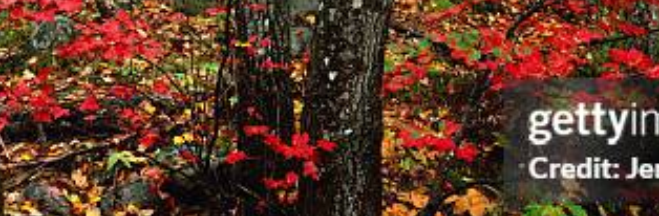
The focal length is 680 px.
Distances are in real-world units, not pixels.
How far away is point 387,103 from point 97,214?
9.54ft

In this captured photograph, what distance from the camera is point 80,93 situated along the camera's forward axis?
262 inches

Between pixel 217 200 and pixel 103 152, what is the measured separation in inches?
66.2

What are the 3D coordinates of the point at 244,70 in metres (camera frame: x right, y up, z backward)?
(-0.53, 0.24, -4.38)

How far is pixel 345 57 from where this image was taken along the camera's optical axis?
3.62 m

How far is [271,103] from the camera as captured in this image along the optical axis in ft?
14.5

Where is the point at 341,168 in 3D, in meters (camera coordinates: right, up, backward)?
(0.07, -0.33, -3.78)

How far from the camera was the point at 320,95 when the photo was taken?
3.72m

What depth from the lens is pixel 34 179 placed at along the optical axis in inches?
208

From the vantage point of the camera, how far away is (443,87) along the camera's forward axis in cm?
683

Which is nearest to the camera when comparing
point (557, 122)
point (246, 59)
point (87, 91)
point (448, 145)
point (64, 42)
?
point (448, 145)

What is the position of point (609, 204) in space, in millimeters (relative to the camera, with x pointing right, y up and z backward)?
(2404, -830, -5725)

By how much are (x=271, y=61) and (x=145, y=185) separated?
5.16 ft

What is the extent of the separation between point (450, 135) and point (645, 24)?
258 cm

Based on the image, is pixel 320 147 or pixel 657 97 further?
pixel 657 97

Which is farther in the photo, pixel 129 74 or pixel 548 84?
pixel 129 74

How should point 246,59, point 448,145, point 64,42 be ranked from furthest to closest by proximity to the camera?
point 64,42
point 246,59
point 448,145

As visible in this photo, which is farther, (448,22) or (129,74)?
(448,22)

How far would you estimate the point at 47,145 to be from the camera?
19.0 ft

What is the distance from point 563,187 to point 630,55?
2.07 m

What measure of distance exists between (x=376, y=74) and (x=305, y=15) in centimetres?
518

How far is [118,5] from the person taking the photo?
30.6 ft

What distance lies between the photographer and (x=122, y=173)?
5341 millimetres
